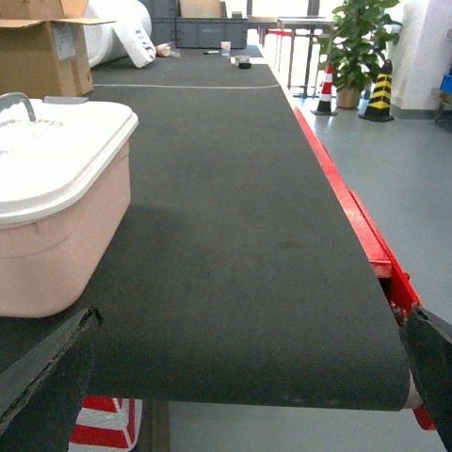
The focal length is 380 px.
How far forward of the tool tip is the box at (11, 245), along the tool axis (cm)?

19.9 cm

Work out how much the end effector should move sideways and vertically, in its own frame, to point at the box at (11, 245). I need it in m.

0.189 m left / 0.103 m down

